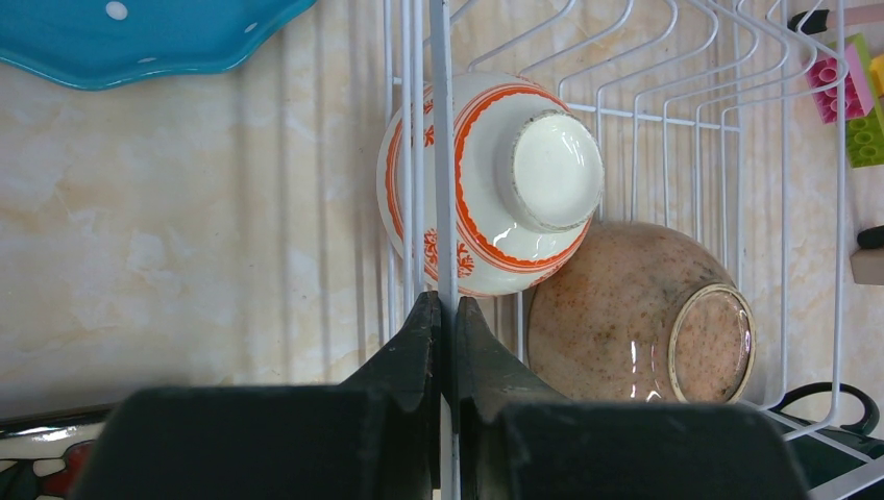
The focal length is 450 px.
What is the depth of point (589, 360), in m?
0.217
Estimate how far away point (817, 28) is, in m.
0.402
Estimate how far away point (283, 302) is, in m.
0.218
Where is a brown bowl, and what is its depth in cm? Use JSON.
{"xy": [642, 325], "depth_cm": 20.9}
